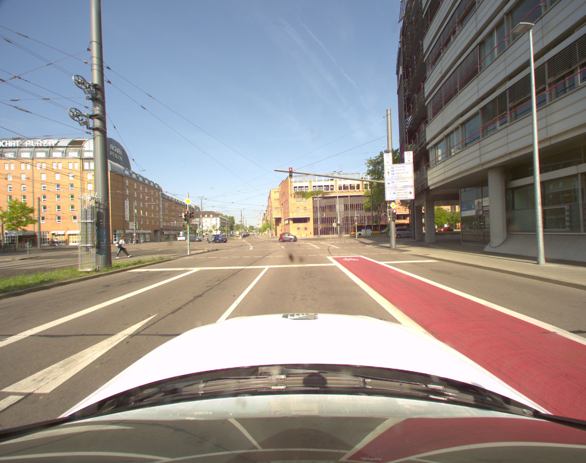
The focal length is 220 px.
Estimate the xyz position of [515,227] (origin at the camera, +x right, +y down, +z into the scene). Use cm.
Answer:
(1066, -11, 1070)

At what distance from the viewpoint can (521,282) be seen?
6103mm

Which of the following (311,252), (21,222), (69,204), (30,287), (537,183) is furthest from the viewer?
(69,204)

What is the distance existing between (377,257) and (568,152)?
8289 millimetres

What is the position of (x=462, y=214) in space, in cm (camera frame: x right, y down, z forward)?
(1223, -117, 1622)

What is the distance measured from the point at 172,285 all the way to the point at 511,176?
15.4 m

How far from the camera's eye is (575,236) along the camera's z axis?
8.10m

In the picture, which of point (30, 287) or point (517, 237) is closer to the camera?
point (30, 287)

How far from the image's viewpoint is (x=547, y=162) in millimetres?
9067

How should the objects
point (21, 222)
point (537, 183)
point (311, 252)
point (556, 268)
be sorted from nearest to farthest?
point (556, 268) < point (537, 183) < point (311, 252) < point (21, 222)

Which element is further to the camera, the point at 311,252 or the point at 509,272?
the point at 311,252

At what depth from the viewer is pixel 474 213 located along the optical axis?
48.6 feet

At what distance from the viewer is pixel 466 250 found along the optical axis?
12.9 meters

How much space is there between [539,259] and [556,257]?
840 millimetres

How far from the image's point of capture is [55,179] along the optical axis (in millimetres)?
57166

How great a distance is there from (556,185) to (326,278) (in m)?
10.5

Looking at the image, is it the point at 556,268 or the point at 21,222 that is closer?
the point at 556,268

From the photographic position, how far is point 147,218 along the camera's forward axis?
7704 cm

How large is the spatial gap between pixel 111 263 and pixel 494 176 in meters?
18.1

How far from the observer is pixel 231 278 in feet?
23.8

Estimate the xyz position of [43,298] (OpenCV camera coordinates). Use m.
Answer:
(-6.02, 1.60, 5.19)

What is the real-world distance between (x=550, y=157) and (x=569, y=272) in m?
5.41

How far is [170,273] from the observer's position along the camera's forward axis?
8.37 m
